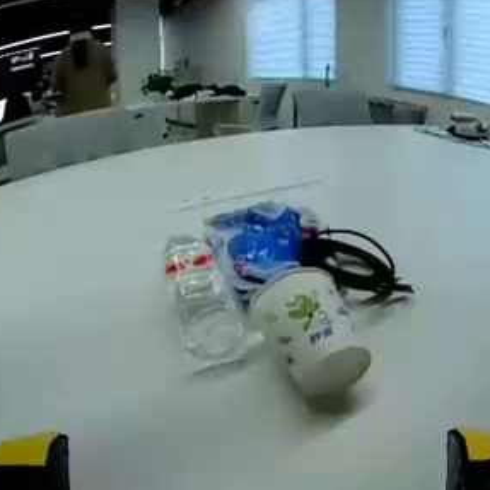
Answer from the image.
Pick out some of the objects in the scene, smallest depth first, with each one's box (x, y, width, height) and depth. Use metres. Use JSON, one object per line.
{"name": "white paper cup", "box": [249, 268, 121, 128], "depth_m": 0.244}
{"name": "clear plastic bottle", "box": [164, 236, 84, 126], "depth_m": 0.319}
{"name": "black coiled cable", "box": [299, 229, 114, 71], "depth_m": 0.400}
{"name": "blue plastic package", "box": [205, 201, 116, 103], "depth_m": 0.401}
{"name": "gray mesh chair", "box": [294, 89, 78, 39], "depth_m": 1.601}
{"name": "green potted plant", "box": [142, 70, 32, 27], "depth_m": 3.246}

